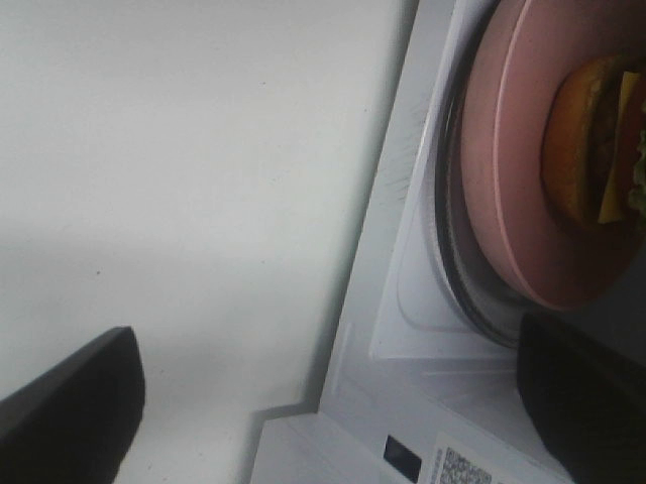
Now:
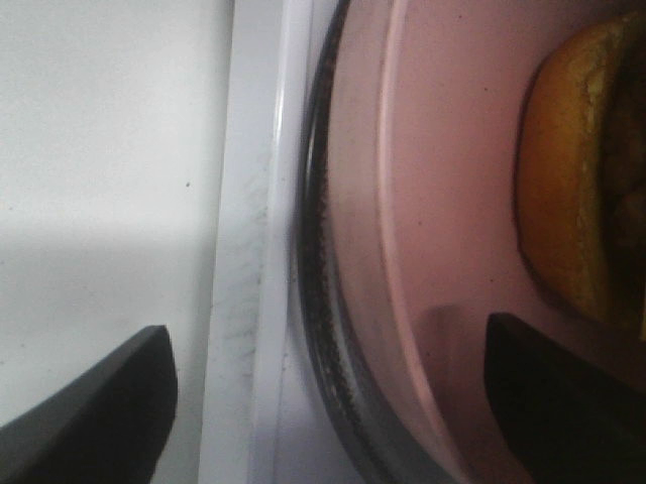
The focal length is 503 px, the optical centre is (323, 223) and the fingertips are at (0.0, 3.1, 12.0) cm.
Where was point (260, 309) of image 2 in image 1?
[415, 166]
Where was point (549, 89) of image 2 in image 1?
[570, 87]
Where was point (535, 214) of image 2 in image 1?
[552, 152]
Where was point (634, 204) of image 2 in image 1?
[605, 147]
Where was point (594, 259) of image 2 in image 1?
[580, 179]
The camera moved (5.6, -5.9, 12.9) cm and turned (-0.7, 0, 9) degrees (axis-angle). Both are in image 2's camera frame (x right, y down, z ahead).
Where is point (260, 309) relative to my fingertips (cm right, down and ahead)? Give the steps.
Same point in image 1: (415, 166)
Lens distortion: small
With the camera's turn undone = (415, 166) rotated by (0.7, 0, -9) degrees = (405, 146)
Parallax in y = 146 - 309 = -163 px
Pixels from centre = 146 - 223 = -77 px
Depth = (focal length * move down - pixels from centre * move ahead) / parallax = (503 * (-5.9) - (-77) * 12.9) / (-163) = (-2967.7 - (-993.3)) / (-163) = -1974.4 / (-163) = 12.1 cm
Right of the camera = (x - centre x) * depth / focal length = (260 - 323) * 12.1 / 503 = -1.5 cm
Down from the camera = (y - centre y) * depth / focal length = (309 - 223) * 12.1 / 503 = 2.1 cm
Offset = (right, down, depth) - fingertips = (-1.5, 2.1, 12.1) - (0.0, 3.1, 12.0) = (-1.5, -1.0, 0.1) cm
If I closed now, would that point be between the fingertips? yes
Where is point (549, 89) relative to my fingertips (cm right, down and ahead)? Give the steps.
Same point in image 1: (570, 87)
Lens distortion: small
With the camera's turn undone = (570, 87) rotated by (0.7, 0, -9) degrees = (546, 43)
Parallax in y = 43 - 89 = -46 px
Pixels from centre = 43 - 223 = -180 px
Depth = (focal length * move down - pixels from centre * move ahead) / parallax = (503 * (-5.9) - (-180) * 12.9) / (-46) = (-2967.7 - (-2322)) / (-46) = -645.7 / (-46) = 14.0 cm
Right of the camera = (x - centre x) * depth / focal length = (549 - 323) * 14.0 / 503 = 6.3 cm
Down from the camera = (y - centre y) * depth / focal length = (89 - 223) * 14.0 / 503 = -3.7 cm
Offset = (right, down, depth) - fingertips = (6.3, -3.7, 14.0) - (0.0, 3.1, 12.0) = (6.3, -6.8, 2.0) cm
If I closed now, would that point be between the fingertips? no
